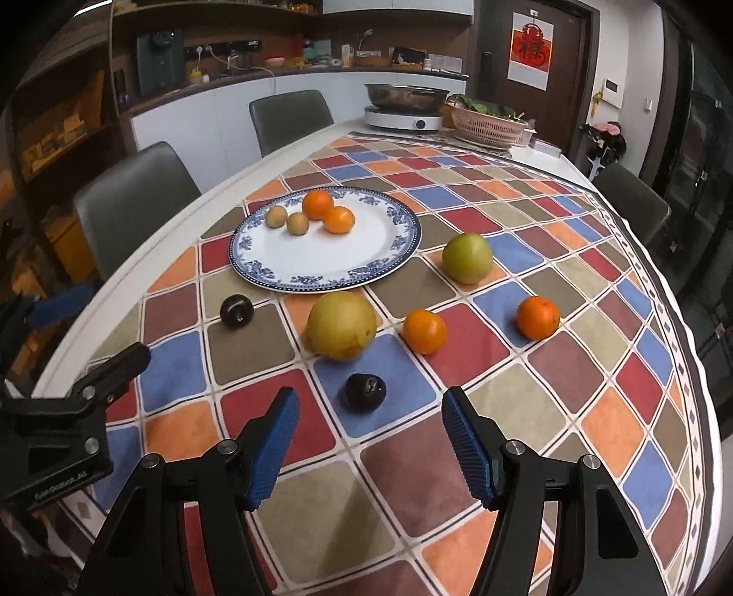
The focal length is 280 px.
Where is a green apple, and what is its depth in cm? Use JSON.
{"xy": [467, 258], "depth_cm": 23.6}
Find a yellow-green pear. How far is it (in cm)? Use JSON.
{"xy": [341, 326], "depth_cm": 17.9}
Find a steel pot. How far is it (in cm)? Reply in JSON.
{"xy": [406, 108], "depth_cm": 64.8}
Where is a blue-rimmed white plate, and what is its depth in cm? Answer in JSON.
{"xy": [348, 266], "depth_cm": 27.2}
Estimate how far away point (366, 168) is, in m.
0.47
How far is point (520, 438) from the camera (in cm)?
16.5
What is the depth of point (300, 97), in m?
0.78
